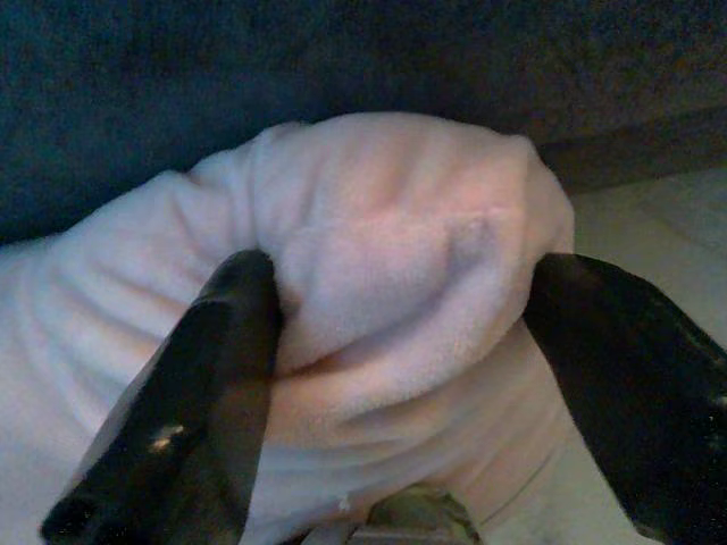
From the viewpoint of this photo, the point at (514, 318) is 84 millimeters away.
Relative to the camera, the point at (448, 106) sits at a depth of 109 millimeters.
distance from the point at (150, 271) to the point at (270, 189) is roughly 35 millimeters
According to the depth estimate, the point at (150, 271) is 105 millimeters from the camera.
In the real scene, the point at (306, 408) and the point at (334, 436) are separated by 9 millimeters, point to point.
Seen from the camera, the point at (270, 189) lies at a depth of 98 millimeters.
